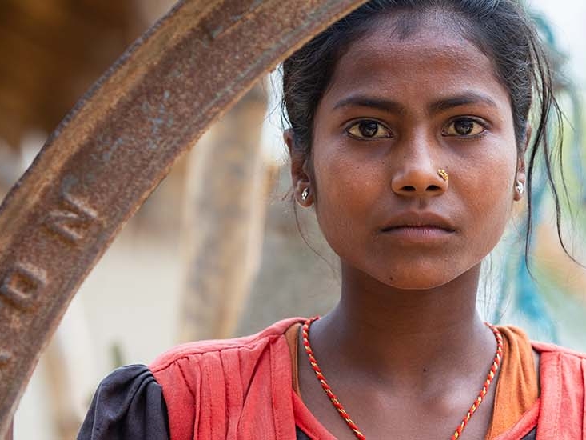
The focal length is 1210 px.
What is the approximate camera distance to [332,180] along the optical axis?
1.39 metres

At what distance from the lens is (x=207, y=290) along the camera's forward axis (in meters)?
2.51

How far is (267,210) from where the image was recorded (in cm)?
269

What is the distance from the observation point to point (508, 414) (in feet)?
4.75

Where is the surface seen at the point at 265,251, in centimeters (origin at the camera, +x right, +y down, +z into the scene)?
(-6, 7, 262)

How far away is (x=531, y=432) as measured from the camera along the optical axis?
1.43 meters

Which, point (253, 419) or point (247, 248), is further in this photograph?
point (247, 248)

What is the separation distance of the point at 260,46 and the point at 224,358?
49 centimetres

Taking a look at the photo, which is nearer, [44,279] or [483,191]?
[44,279]

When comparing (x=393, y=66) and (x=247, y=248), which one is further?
(x=247, y=248)

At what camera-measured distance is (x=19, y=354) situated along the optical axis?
112 centimetres

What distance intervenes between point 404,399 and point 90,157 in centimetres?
56

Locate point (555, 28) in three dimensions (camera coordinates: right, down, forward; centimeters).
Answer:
(47, -34, 213)

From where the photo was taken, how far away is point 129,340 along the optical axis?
6.56 metres

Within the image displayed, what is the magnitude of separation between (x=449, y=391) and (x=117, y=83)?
0.62 meters

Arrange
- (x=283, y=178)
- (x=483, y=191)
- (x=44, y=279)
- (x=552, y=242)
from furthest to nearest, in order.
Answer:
(x=552, y=242)
(x=283, y=178)
(x=483, y=191)
(x=44, y=279)

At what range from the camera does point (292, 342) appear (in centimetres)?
153

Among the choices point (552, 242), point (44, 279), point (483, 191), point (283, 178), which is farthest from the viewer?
point (552, 242)

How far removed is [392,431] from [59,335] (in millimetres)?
2385

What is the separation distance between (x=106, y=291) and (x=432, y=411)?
16.4 feet

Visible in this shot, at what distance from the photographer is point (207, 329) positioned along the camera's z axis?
8.22 feet

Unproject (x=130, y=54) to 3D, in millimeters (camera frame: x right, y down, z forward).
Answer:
(-144, -148, 1113)

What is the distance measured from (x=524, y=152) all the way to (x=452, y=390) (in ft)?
1.10
